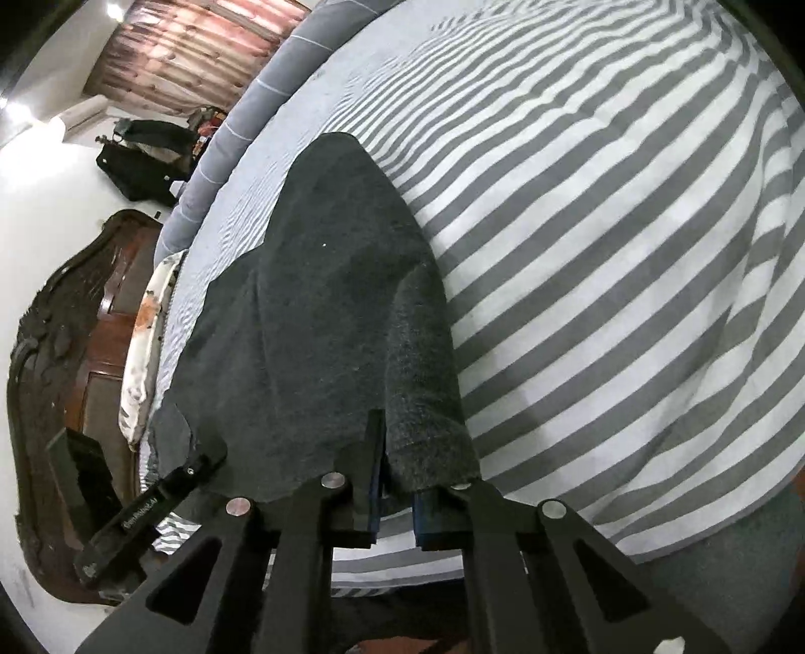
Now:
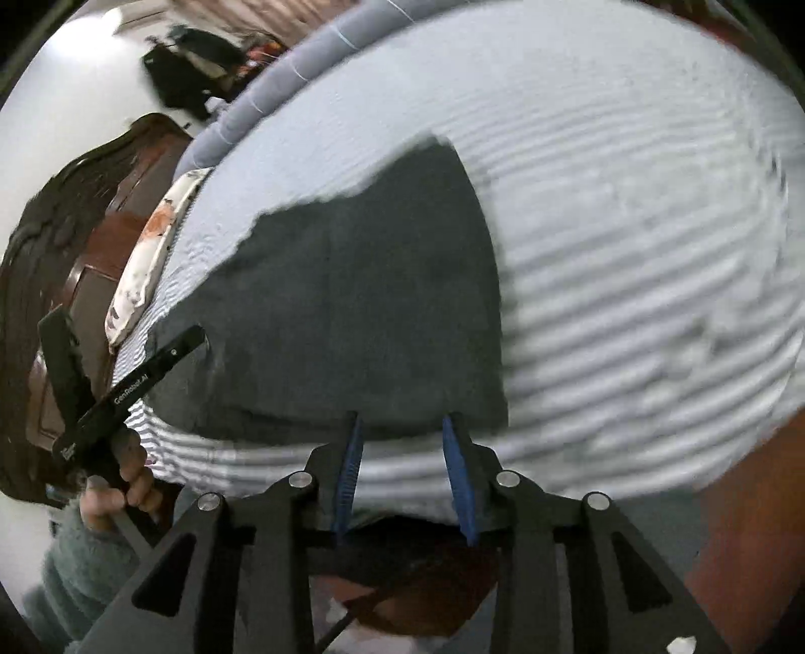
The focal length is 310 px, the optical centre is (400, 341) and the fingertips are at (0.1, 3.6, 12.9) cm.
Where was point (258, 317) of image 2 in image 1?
[217, 397]
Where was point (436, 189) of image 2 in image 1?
[338, 191]
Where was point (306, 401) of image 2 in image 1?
[267, 486]
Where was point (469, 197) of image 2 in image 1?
[384, 187]
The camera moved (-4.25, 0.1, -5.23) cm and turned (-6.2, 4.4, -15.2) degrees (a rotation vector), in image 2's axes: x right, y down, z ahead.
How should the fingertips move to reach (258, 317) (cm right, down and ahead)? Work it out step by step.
In image 1: (217, 397)
Lens distortion: too large to triangulate
Estimated depth ~ 26.5 cm
Right of the camera ~ -13.2 cm
Down from the camera ~ -2.3 cm
Offset = (right, down, depth) - fingertips = (-13.2, -2.3, 26.5) - (0.1, 3.6, 12.9) = (-13.3, -5.9, 13.6) cm
Between the fingers? no
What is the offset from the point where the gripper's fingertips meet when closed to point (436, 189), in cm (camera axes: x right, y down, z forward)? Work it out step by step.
In image 1: (338, 191)
Lens distortion: significant, but it mostly cancels in the depth
With the camera's turn undone = (338, 191) rotated by (6.2, -4.4, 15.2) degrees = (358, 129)
Parallax in x = 358 - 436 = -78 px
Pixels from centre = 358 - 400 = -42 px
Depth = (focal length * move right - pixels from centre * move ahead) / parallax = (310 * (-4.25) - (-42) * (-5.23)) / (-78) = (-1317.5 - 219.66) / (-78) = -1537.16 / (-78) = 19.7 cm
Right of the camera ~ 2.5 cm
Down from the camera ~ -10.6 cm
Offset = (right, down, depth) - fingertips = (2.5, -10.6, 19.7) - (0.1, 3.6, 12.9) = (2.4, -14.2, 6.8) cm
Between the fingers? no
